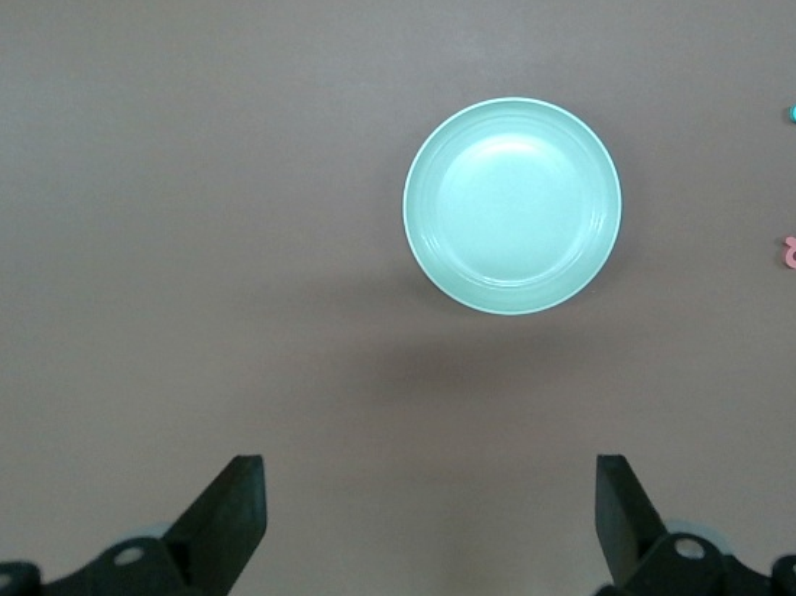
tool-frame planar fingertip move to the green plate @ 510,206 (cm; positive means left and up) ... -5.0, +7.6
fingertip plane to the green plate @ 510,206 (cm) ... 37.3
